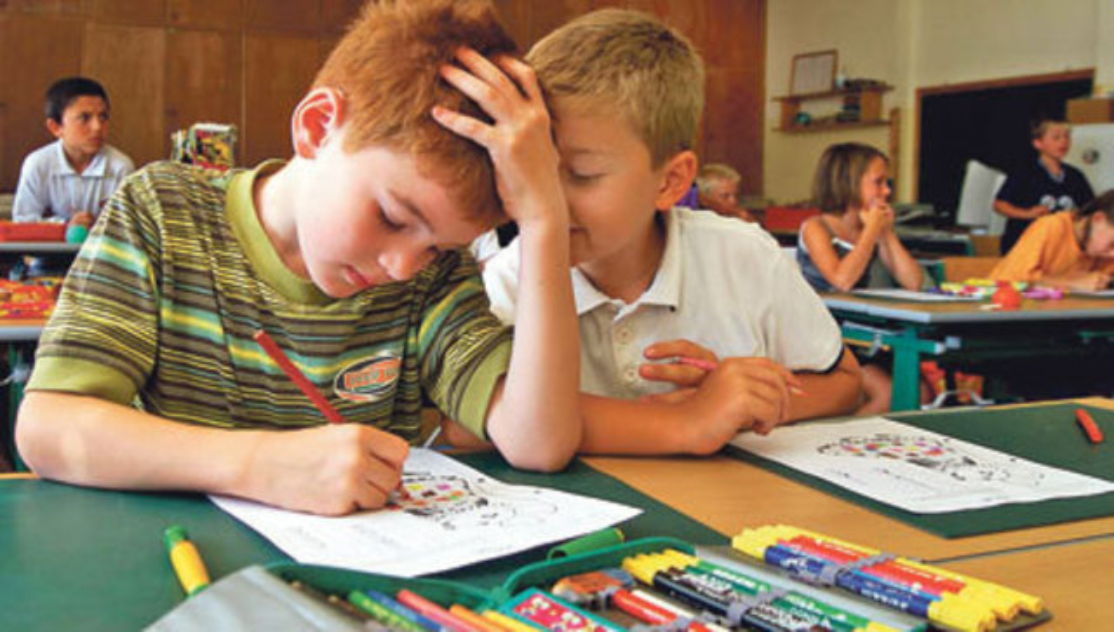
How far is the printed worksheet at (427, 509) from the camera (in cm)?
79.8
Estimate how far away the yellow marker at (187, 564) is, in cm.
69.3
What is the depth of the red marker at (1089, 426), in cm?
125.4
